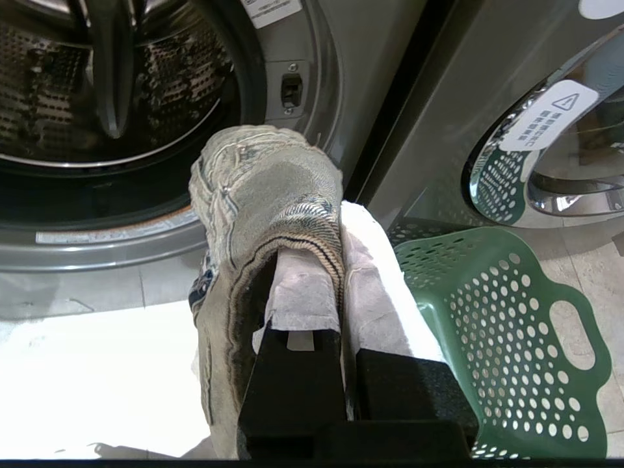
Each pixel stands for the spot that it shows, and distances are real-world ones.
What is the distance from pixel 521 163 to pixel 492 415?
1.875 feet

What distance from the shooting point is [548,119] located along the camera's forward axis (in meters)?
0.426

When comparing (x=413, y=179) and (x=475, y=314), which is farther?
(x=475, y=314)

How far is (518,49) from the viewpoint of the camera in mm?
335

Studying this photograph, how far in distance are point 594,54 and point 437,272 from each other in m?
0.598

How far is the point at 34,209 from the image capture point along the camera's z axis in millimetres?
552

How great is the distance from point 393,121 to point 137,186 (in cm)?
37.3

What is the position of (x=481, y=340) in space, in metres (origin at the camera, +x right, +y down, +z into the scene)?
(0.350, 0.221, 0.875)

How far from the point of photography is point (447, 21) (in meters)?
0.343

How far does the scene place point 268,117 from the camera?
45.3 cm

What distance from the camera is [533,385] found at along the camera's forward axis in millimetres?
744

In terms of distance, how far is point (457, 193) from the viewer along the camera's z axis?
0.592 metres

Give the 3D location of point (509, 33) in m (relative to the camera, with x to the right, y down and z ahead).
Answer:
(0.150, -0.153, 0.322)

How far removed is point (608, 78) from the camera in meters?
0.375

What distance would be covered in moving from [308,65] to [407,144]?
15.8 cm

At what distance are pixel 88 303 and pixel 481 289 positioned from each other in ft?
2.548

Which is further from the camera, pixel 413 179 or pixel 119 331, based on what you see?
pixel 119 331

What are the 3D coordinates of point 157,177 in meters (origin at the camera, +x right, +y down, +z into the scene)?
(-0.227, -0.084, 0.605)

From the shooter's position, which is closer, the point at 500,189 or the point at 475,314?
the point at 500,189

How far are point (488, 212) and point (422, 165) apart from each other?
186mm

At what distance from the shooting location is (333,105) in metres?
0.421
